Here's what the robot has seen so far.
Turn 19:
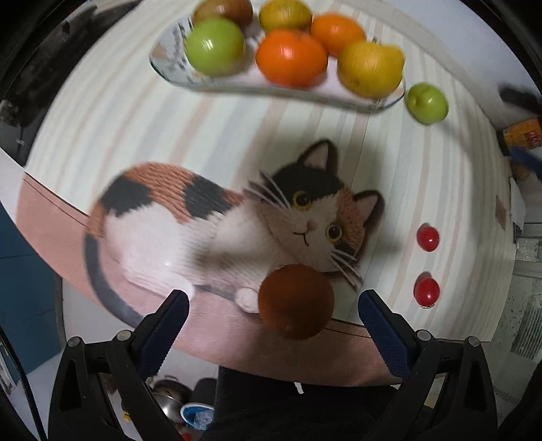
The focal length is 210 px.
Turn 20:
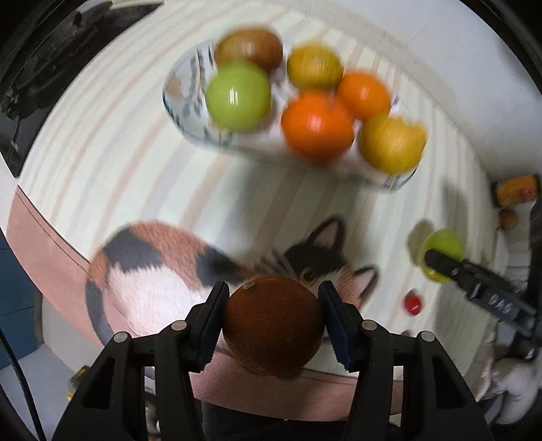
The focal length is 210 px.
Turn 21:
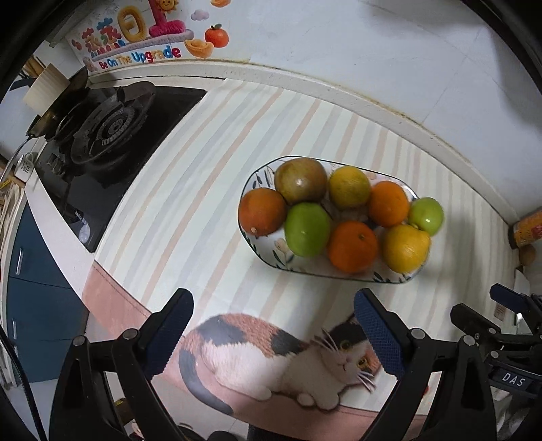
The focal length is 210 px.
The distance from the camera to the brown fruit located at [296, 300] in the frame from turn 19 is 4.8 inches.
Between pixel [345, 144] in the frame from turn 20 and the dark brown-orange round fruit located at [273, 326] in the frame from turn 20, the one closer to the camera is the dark brown-orange round fruit located at [273, 326] in the frame from turn 20.
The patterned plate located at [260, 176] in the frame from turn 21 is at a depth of 10.8 inches.
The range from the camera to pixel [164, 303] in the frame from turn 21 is 9.9 inches.
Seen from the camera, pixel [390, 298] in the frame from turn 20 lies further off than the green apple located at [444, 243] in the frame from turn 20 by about 2.0 inches.
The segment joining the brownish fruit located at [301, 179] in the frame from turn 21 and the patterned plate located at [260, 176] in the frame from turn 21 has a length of 2.8 inches.
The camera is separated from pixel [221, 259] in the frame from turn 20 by 6.7 inches.
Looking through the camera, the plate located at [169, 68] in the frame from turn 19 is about 5.5 inches away.
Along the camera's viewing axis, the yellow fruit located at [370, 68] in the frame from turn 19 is 4.7 inches out.
